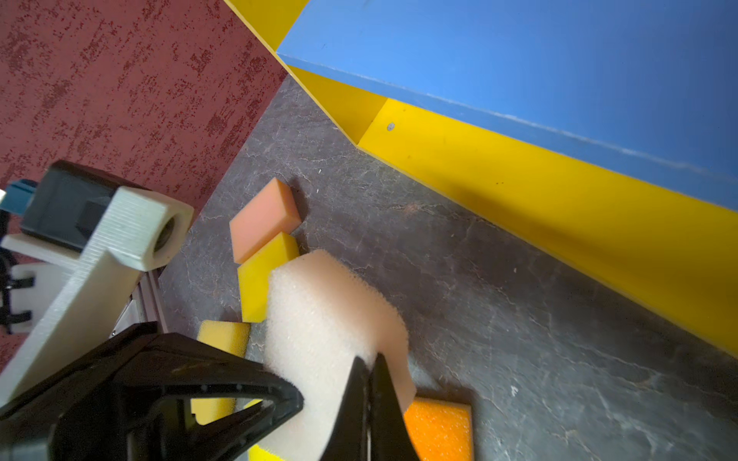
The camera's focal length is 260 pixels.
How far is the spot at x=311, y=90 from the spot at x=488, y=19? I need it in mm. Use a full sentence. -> The distance separating the spot at x=311, y=90 and the spot at x=488, y=19 is roughly 187 millimetres.
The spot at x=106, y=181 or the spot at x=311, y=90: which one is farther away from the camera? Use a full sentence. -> Given the spot at x=106, y=181 and the spot at x=311, y=90, the farther one from the lens is the spot at x=311, y=90.
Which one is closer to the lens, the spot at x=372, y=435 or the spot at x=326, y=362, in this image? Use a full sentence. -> In this photo, of the spot at x=372, y=435 and the spot at x=326, y=362, the one closer to the camera is the spot at x=372, y=435.
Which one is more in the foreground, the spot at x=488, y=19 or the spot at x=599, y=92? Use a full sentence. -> Of the spot at x=488, y=19 and the spot at x=599, y=92, the camera is closer to the spot at x=599, y=92.
